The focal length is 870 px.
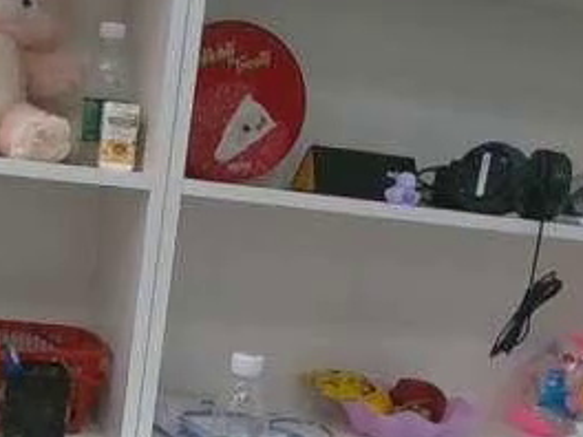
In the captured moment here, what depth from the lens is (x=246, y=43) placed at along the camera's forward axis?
47.88 inches

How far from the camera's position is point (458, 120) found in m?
1.455

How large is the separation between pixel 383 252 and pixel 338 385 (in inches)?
9.34

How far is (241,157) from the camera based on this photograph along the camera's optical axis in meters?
1.227

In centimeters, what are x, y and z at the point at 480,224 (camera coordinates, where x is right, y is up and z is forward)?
(24.1, -1.1, 120.4)

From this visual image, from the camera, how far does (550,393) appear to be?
1448 millimetres

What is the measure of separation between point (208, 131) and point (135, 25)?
0.171m

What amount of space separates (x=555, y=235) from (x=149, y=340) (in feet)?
1.927

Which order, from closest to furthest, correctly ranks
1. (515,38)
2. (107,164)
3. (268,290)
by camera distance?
(107,164) → (268,290) → (515,38)

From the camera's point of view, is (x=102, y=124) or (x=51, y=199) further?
(x=51, y=199)

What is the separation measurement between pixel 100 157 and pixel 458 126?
2.125 ft

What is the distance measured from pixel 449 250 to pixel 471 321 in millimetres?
131

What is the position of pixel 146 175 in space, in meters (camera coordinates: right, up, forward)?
(-0.168, 0.050, 1.006)

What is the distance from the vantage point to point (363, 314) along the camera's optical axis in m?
1.420

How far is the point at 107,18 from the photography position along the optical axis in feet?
3.946

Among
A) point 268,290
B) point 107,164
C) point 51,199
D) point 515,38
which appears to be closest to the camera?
point 107,164

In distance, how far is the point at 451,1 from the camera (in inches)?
56.12

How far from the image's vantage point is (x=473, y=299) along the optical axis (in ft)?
4.931

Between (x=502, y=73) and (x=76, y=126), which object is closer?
(x=76, y=126)

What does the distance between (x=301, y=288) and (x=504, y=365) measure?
0.374 m

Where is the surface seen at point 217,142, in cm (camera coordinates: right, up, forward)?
(-10.4, 10.3, 121.0)

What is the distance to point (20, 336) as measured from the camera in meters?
1.173

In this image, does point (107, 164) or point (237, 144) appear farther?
point (237, 144)
